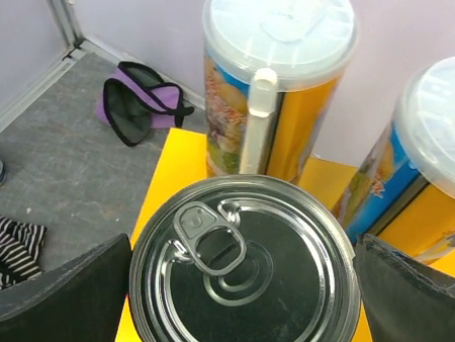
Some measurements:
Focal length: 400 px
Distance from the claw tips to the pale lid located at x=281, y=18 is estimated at 9 cm.
